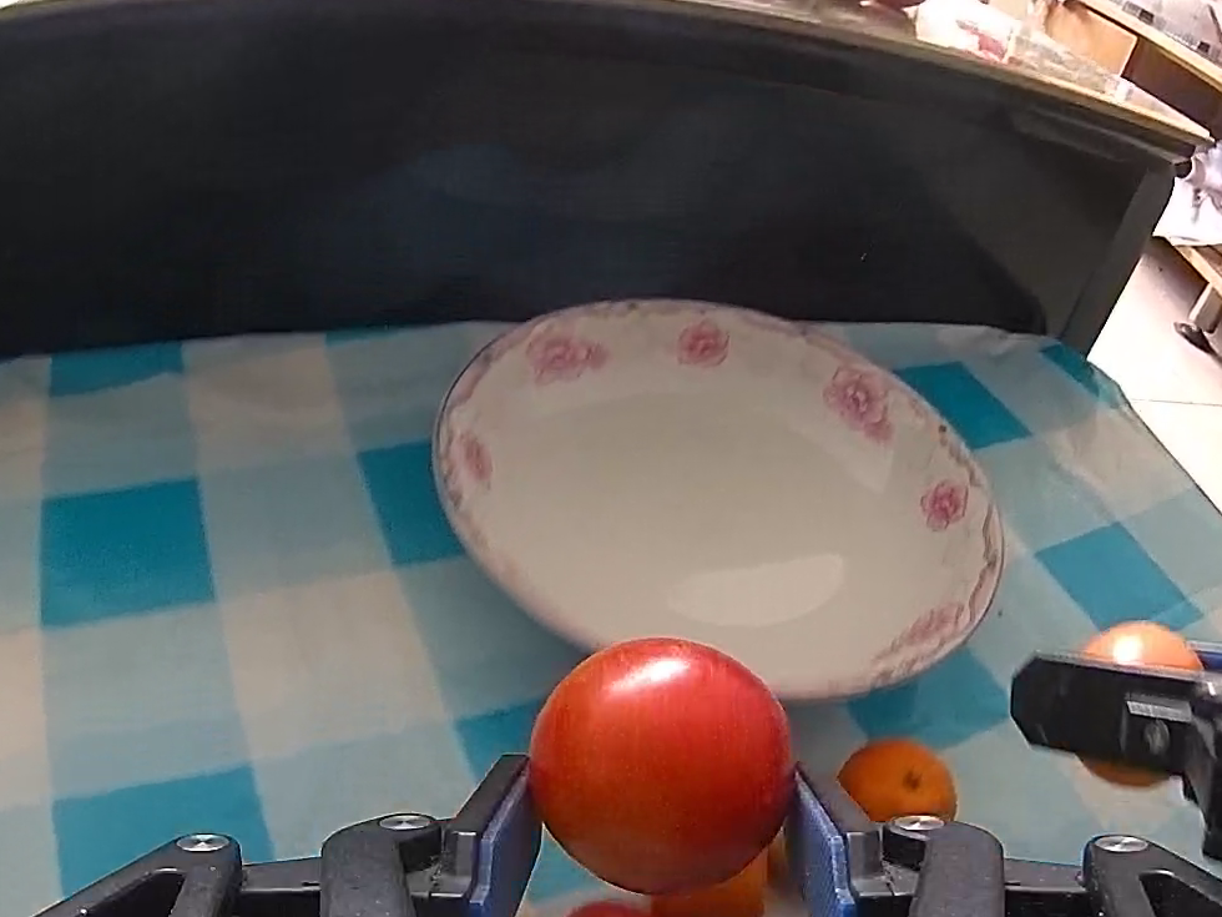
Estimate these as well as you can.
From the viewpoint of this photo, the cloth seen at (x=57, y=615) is 23 centimetres away.
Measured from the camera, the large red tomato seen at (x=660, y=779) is 13 centimetres away.
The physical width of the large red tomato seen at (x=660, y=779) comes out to 4 centimetres.
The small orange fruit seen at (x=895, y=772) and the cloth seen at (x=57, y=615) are 24 centimetres apart.
